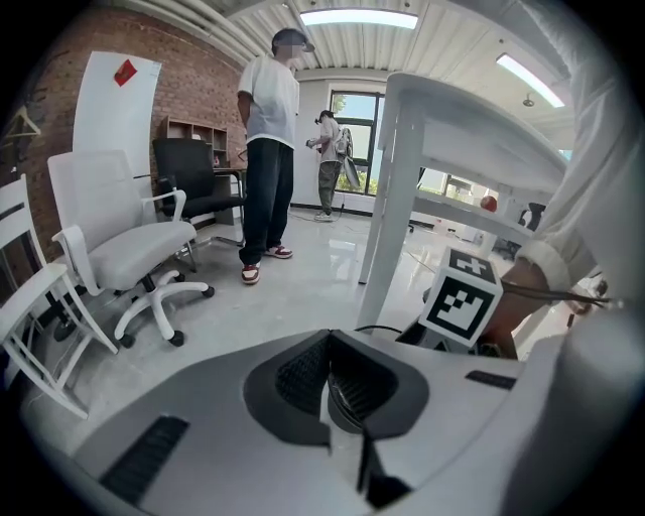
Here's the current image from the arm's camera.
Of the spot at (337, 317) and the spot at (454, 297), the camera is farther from the spot at (337, 317).
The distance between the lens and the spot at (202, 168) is 942 millimeters.
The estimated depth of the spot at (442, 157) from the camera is 484 millimeters.
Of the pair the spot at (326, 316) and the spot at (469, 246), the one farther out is the spot at (469, 246).
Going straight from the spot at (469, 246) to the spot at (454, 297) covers 3050 millimeters.
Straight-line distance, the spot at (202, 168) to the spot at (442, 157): 1614 millimeters.
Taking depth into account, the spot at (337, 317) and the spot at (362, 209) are 2707 millimeters apart.
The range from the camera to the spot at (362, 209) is 2978 millimeters.
